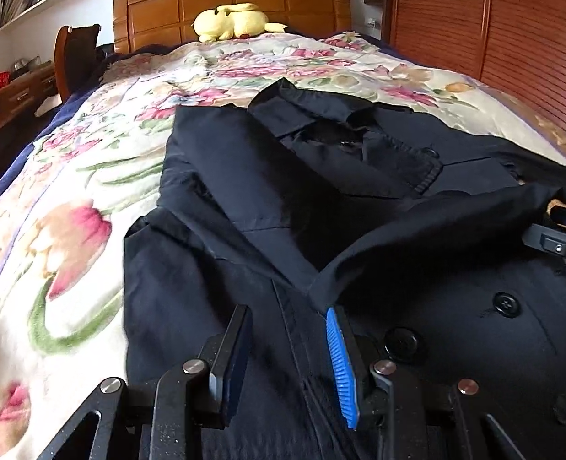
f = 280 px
[INFO] farther object (the floral bed at column 67, row 221 | the point at column 412, row 276): The floral bed at column 67, row 221.
[INFO] camera depth of the point at column 313, row 124: 13.4 inches.
[INFO] viewer distance to the coat at column 250, row 221: 6.5 inches.
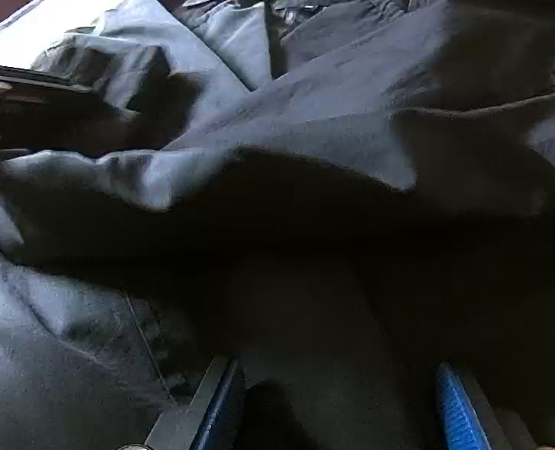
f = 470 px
[INFO] farther object (the dark navy coat at column 419, row 127 | the point at column 534, row 35): The point at column 534, row 35.
[INFO] camera depth of the point at column 76, row 244: 5.6 inches.
[INFO] viewer distance to the point at column 55, row 422: 4.5 inches.
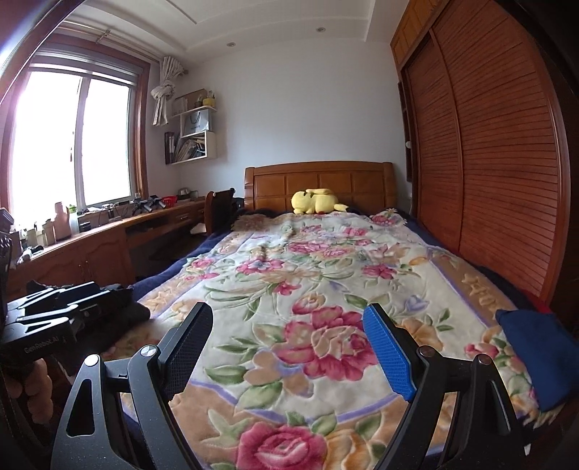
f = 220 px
[INFO] farther object (the point at column 429, row 295 | the point at column 255, row 78): The point at column 255, row 78.
[INFO] camera depth of the point at column 178, row 144: 75.6 inches.
[INFO] viewer distance to the point at column 151, row 136: 66.0 inches.
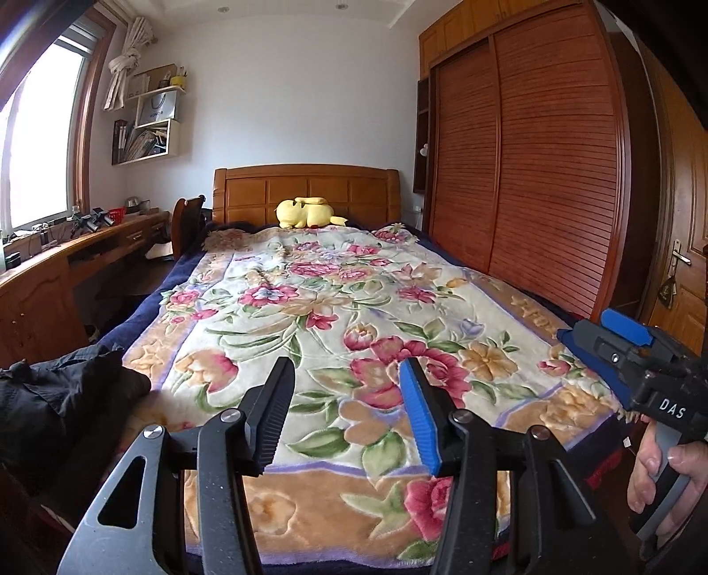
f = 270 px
[INFO] farther object (the point at column 504, row 111 | the yellow plush toy at column 305, row 212): The yellow plush toy at column 305, row 212.
[INFO] camera depth of the floral blanket at column 336, row 310: 30.9 inches.
[INFO] viewer distance to the bed at column 310, row 319: 28.7 inches.
